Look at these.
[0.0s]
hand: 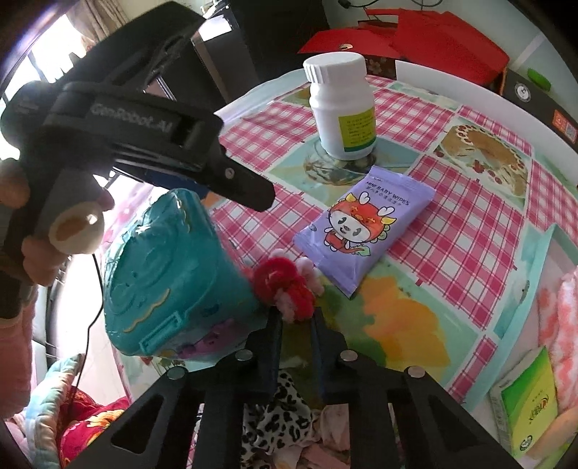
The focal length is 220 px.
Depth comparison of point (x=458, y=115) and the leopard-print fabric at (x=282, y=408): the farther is point (x=458, y=115).
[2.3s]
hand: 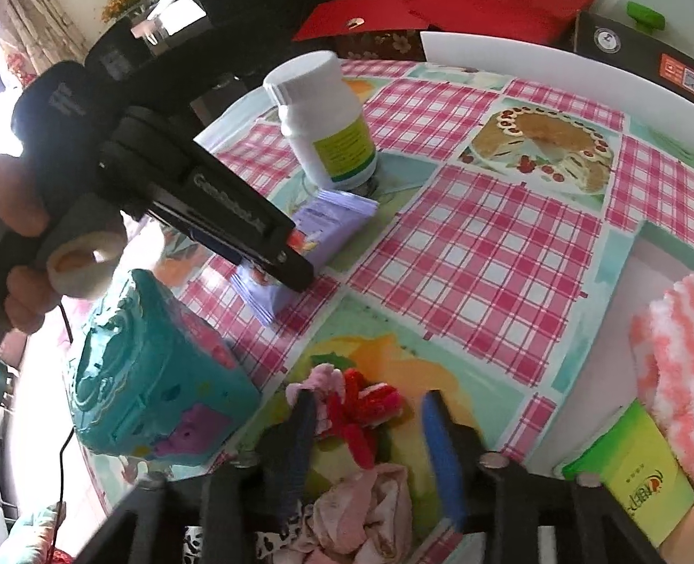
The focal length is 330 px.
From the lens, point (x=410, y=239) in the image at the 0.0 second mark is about 5.7 inches away.
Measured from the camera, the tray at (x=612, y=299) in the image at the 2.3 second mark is 5.2 inches away.
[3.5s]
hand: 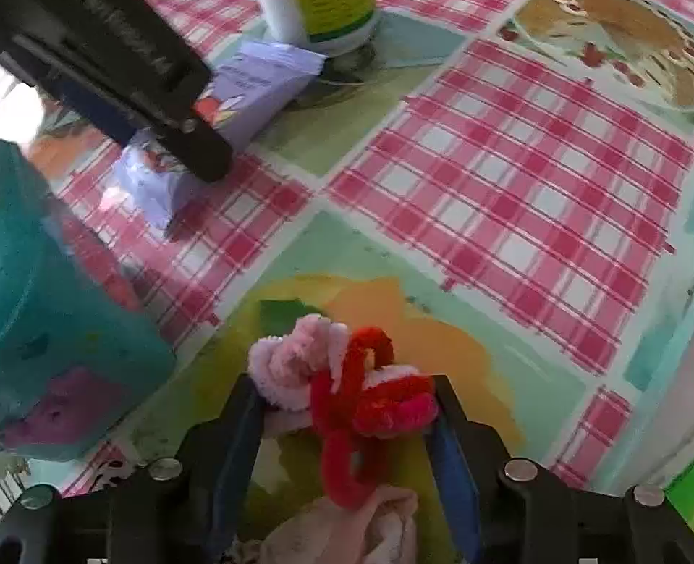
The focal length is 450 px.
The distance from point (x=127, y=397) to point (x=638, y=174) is 8.4 inches.
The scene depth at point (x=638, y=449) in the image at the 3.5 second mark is 4.4 inches.
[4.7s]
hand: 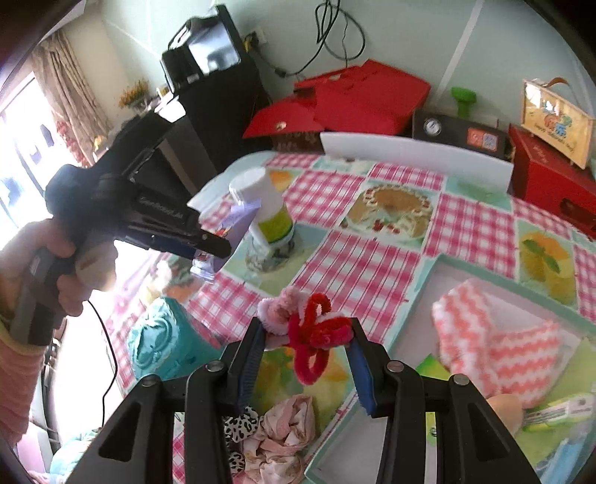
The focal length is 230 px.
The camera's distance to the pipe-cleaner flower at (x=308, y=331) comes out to 4.1 inches.
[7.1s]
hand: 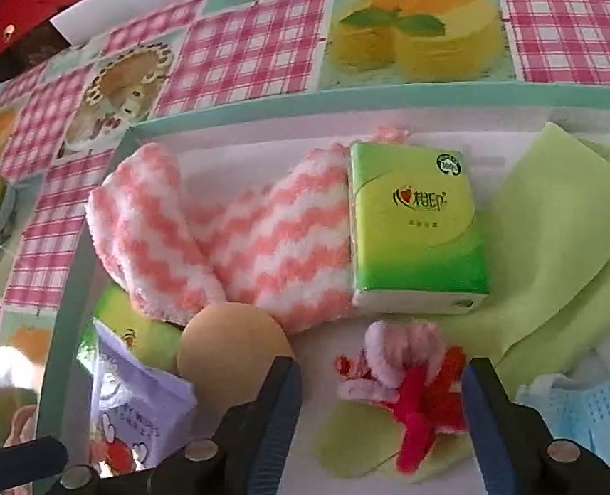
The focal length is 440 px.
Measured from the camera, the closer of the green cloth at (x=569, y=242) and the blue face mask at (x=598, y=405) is the blue face mask.
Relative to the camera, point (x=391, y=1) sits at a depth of 10.1 inches.
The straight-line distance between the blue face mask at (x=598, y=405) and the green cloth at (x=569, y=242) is 2.6 inches.
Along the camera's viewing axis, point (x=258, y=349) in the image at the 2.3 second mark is 7.6 inches out.
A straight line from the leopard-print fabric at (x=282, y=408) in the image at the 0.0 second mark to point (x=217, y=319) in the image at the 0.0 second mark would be 2.2 inches long.
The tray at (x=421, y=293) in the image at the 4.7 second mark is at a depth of 7.4 inches.
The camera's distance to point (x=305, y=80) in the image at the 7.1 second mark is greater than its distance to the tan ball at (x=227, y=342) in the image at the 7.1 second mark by 3.8 inches.
